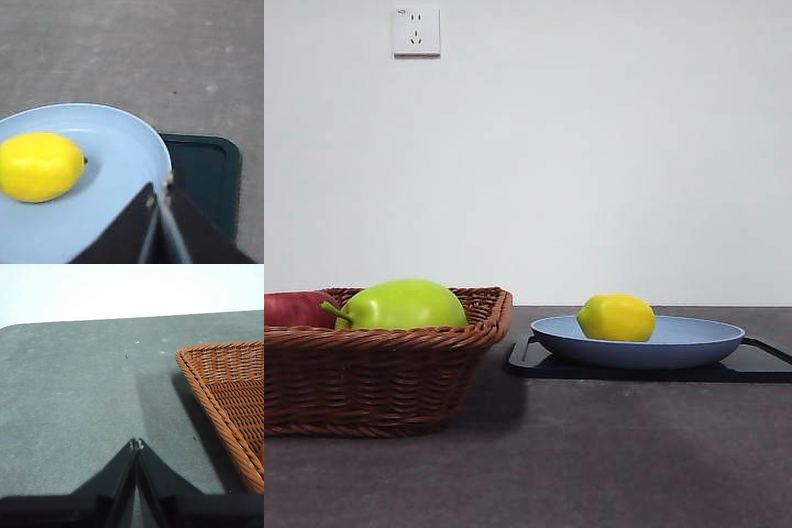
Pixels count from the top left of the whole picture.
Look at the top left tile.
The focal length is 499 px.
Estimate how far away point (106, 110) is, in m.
0.485
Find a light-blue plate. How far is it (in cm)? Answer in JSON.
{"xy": [128, 146], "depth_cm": 46.3}
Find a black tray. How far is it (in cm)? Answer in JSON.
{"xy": [211, 166], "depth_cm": 45.3}
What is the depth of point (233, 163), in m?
0.451
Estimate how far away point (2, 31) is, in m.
0.687
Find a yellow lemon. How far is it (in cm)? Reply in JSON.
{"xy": [37, 166], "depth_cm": 39.2}
